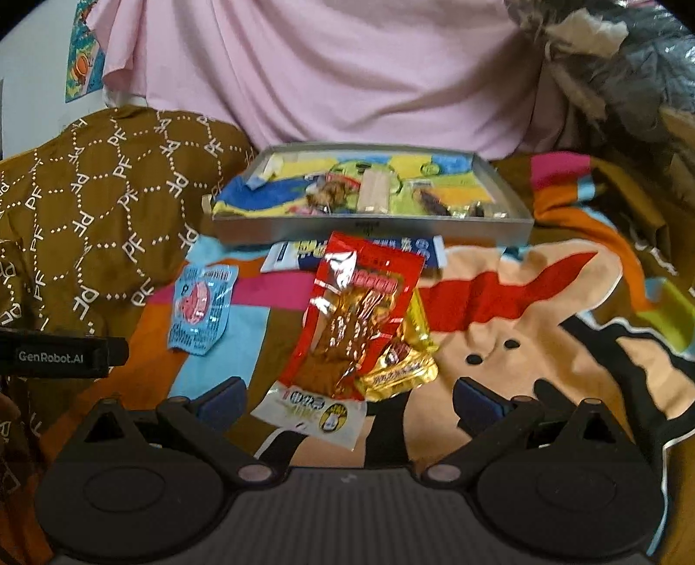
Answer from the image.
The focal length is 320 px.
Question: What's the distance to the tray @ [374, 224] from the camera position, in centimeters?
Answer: ~30.9 cm.

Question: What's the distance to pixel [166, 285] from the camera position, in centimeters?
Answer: ~31.1 cm.

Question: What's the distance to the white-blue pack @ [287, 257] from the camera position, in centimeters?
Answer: ~30.7 cm.

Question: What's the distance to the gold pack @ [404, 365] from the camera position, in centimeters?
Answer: ~24.4 cm.

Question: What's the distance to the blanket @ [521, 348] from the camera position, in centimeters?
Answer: ~22.7 cm.

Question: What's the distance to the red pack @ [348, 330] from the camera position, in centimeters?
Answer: ~24.3 cm.

